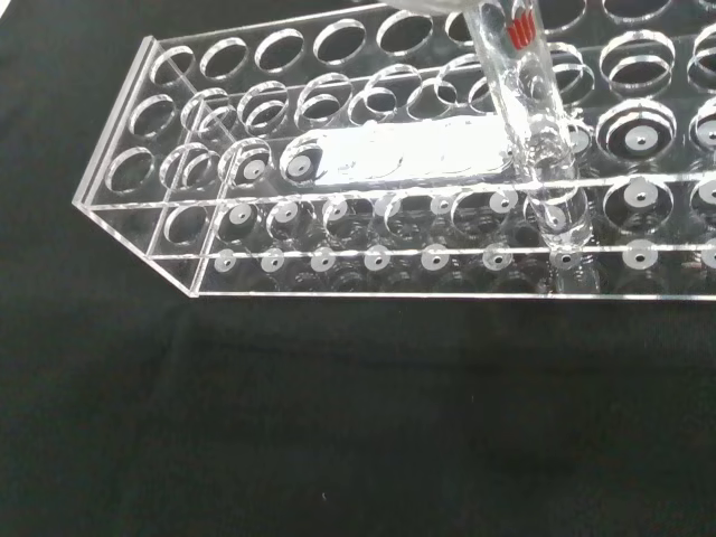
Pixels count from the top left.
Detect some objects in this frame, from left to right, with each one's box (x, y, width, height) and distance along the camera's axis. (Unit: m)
- clear acrylic tube rack: [74, 0, 642, 300], 0.226 m
- clear test tube: [464, 0, 128, 249], 0.156 m

